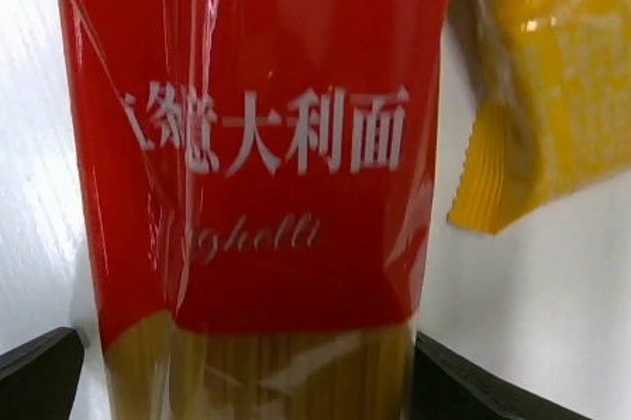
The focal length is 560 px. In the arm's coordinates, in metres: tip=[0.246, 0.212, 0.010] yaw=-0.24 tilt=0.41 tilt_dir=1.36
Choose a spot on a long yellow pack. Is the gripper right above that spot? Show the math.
Long yellow pack: pixel (588, 17)
Spot straight below the gripper: (235, 341)
Gap right in the image ≈ 0.061 m
Gap up in the image ≈ 0.081 m
Image right, in the arm's axes = (cos(yaw), sin(yaw)) = (cos(-0.24), sin(-0.24)) = (0.971, -0.238)
Image up, in the arm's axes = (-sin(yaw), cos(yaw)) = (0.238, 0.971)
Move = gap right * image right + gap up * image up = 0.061 * (0.971, -0.238) + 0.081 * (0.238, 0.971) = (0.079, 0.064) m
New position = tip + move = (0.246, 0.212) + (0.079, 0.064) = (0.325, 0.276) m
Distance to move = sqrt(0.079^2 + 0.064^2) = 0.102 m
Lined up (within 0.02 m)? 0.102 >= 0.02, so no
